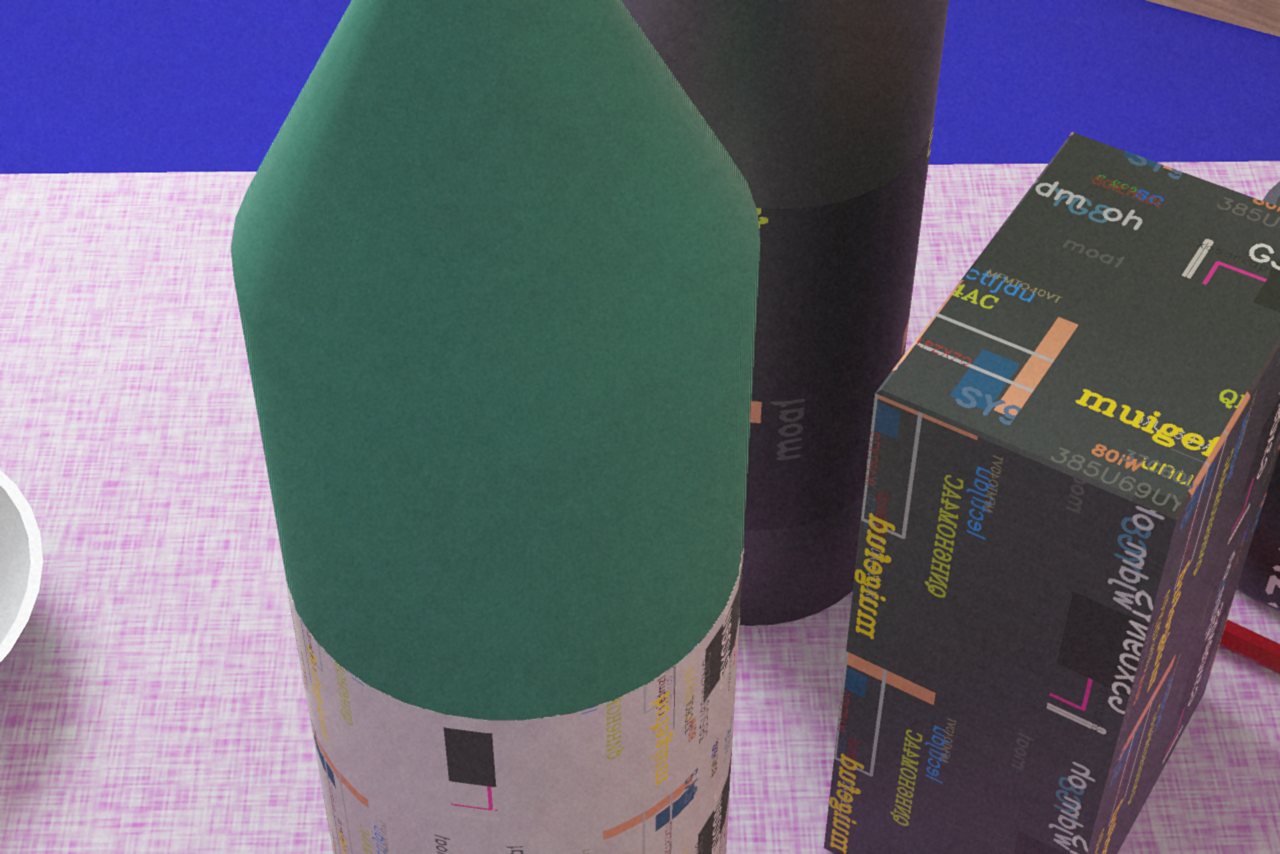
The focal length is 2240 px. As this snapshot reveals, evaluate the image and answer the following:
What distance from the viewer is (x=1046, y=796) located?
1.636 ft

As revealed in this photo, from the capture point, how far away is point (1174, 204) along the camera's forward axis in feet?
1.582

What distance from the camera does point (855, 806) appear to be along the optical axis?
54.3cm

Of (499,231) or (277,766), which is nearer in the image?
(499,231)

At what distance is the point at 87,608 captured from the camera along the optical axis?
616 millimetres

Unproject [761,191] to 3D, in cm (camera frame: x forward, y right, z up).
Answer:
(50.0, 2.7, 5.2)

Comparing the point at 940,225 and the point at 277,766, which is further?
the point at 940,225

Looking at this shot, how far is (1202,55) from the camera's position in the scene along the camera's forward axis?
5.978ft

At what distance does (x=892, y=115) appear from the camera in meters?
0.495

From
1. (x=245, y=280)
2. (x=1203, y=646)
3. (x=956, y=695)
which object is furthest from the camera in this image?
(x=1203, y=646)

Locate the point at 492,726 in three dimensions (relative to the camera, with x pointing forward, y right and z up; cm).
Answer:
(40.2, -2.6, -5.4)

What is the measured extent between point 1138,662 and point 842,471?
137mm

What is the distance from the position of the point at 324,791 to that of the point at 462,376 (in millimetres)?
155

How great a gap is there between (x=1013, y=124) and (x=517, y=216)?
147.4 cm

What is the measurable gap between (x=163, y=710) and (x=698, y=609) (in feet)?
0.772

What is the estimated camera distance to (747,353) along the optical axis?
37.8 centimetres

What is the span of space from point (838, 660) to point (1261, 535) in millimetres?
117

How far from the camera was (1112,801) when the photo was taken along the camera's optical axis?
508 mm

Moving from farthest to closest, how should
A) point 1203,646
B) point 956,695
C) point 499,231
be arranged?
point 1203,646 > point 956,695 > point 499,231

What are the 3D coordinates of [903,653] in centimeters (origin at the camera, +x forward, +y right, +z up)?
(49.3, 5.8, -5.0)

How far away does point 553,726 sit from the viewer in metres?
0.403

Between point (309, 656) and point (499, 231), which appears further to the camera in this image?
point (309, 656)

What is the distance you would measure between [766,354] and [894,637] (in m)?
0.082
